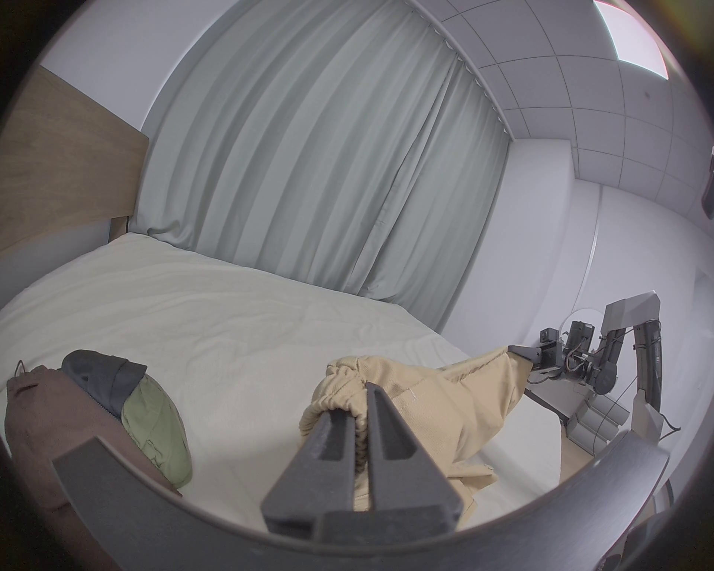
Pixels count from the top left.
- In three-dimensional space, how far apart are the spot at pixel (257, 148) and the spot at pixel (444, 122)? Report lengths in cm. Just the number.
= 142.9
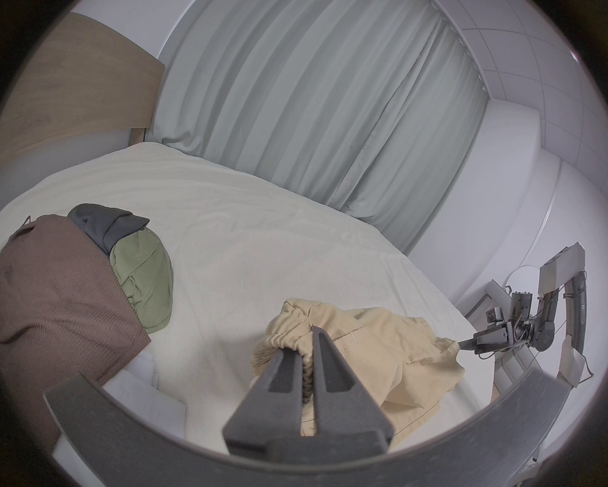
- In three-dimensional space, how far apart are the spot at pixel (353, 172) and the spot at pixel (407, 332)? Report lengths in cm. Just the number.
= 118.2
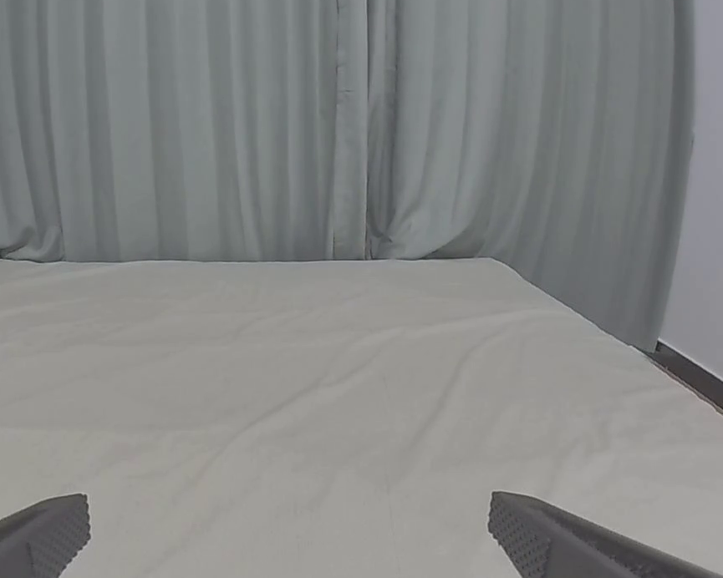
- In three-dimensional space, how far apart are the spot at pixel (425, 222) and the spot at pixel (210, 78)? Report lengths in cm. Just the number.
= 86.0
